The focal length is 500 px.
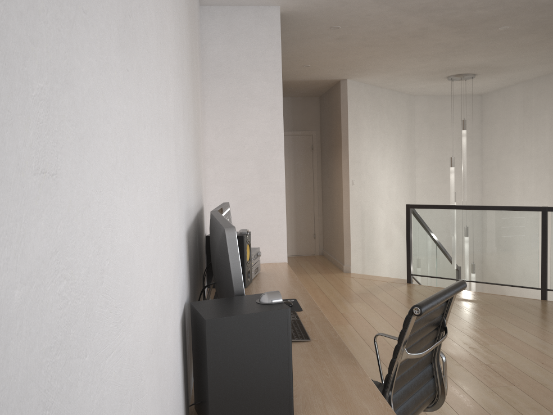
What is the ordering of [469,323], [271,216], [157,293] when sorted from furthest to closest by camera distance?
[469,323], [271,216], [157,293]

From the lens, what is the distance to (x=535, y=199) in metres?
7.33

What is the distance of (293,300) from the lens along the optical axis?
8.96 feet

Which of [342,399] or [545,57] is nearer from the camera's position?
[342,399]

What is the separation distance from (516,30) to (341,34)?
64.3 inches

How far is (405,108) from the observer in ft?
27.3

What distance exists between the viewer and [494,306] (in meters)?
5.14

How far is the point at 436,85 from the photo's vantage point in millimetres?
7559

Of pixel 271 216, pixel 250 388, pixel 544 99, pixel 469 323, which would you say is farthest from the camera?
pixel 544 99

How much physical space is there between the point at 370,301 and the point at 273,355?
4291 mm

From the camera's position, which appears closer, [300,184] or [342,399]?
[342,399]

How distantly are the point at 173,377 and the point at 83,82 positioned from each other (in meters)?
0.81

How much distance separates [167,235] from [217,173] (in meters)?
2.72

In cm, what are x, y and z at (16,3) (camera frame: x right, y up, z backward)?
(-16, 13, -32)

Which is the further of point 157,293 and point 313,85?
point 313,85

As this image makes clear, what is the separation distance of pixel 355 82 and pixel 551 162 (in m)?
2.96

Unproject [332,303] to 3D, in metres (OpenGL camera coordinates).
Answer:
(0.62, -1.05, -5.44)

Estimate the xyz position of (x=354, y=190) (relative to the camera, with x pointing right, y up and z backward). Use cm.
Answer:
(110, 24, -706)

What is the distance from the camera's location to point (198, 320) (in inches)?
54.5

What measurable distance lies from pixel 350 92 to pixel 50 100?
682cm

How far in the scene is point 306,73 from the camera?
6360 millimetres

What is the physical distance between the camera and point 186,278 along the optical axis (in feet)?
5.20

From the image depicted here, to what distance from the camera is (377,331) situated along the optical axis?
4.47 metres
